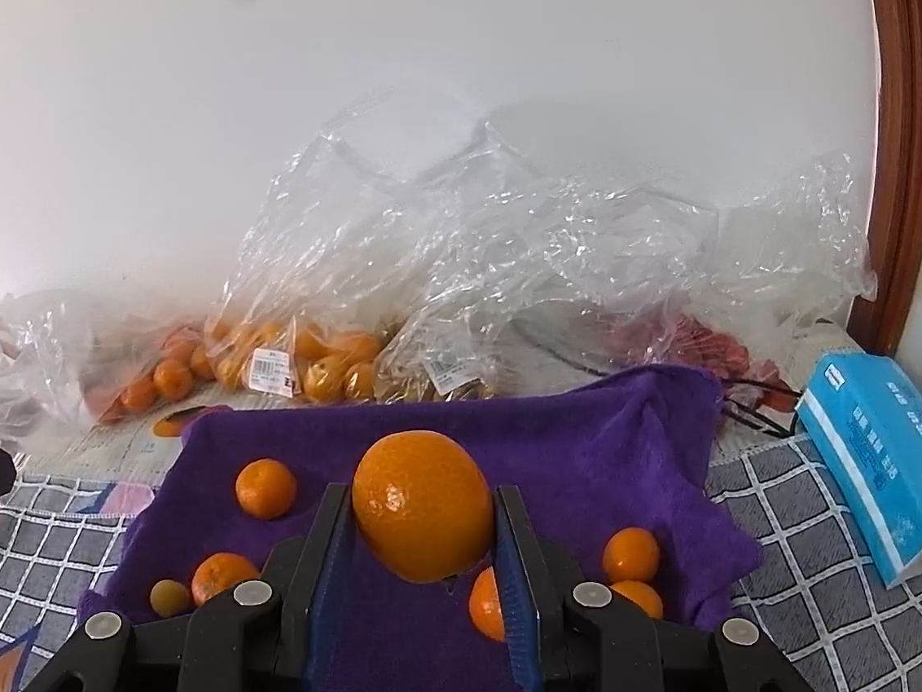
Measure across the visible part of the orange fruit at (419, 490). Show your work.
True size ~ 3.5 cm
Edge pixels: (408, 431), (438, 580)
Apparent size = sqrt((438 - 408)**2 + (580 - 431)**2) = 152 px
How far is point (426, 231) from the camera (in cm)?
38.9
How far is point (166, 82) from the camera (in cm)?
38.0
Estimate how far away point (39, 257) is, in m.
0.496
